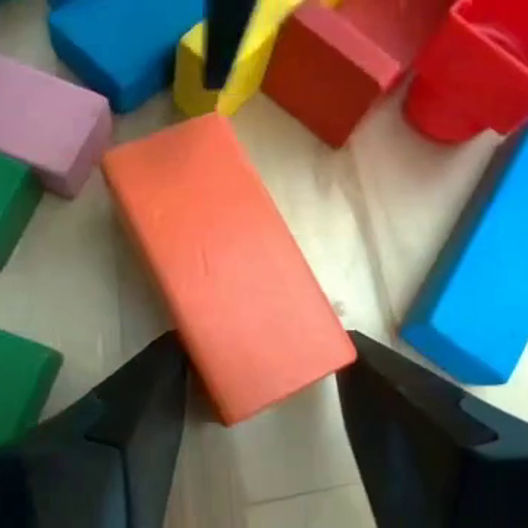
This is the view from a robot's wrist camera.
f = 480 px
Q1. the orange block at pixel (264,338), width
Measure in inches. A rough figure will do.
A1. around 1 in

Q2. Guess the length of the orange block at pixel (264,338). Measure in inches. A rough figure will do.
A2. around 2 in

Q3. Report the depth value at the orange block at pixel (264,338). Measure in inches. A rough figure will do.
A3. around 4 in

